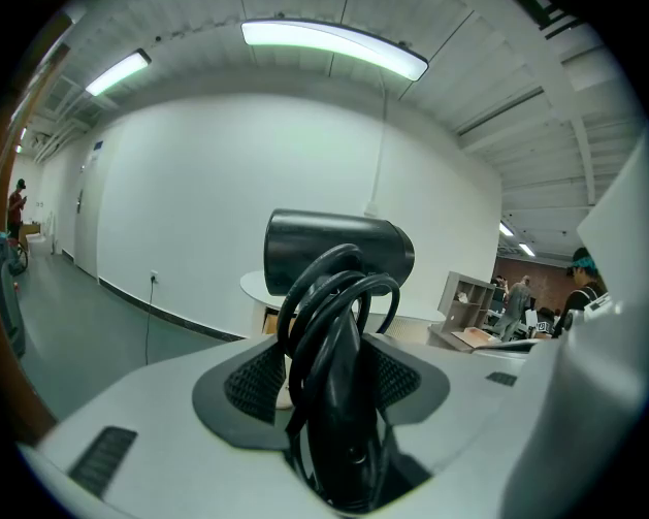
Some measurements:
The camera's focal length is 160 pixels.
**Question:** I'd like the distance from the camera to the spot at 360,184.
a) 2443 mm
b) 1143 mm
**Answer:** b)

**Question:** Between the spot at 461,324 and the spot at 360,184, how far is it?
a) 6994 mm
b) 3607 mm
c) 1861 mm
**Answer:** c)

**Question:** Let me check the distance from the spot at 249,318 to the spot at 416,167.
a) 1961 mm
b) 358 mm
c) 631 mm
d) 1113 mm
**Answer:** a)

